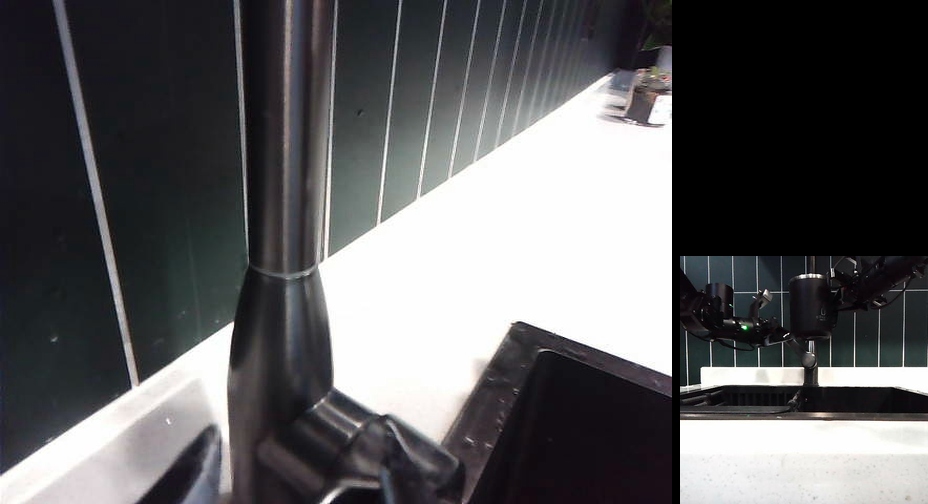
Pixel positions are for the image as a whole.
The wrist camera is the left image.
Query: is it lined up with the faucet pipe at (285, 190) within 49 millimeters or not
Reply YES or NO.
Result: YES
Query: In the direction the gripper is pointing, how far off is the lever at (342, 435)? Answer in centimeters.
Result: 5 centimeters
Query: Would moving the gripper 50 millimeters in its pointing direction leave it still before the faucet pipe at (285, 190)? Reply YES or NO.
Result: YES
